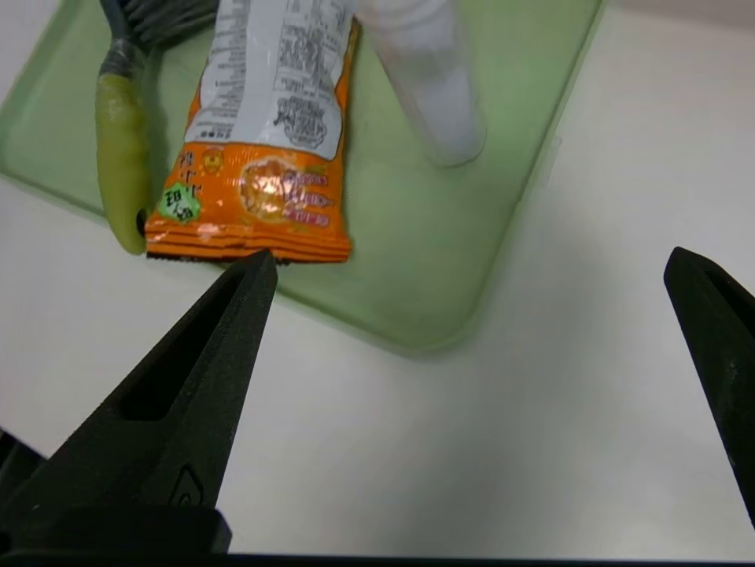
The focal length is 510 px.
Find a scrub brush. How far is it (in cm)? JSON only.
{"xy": [153, 24], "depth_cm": 32.6}
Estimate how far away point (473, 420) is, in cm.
25.2
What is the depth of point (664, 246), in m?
0.251
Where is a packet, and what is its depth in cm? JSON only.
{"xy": [254, 183], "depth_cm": 25.8}
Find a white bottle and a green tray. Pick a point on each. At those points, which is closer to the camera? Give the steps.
White bottle: pixel (411, 26), depth ≈ 17.6 cm
Green tray: pixel (429, 215), depth ≈ 28.0 cm
Depths: 17.6 < 28.0
Closer to the camera: white bottle
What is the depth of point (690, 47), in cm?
27.2
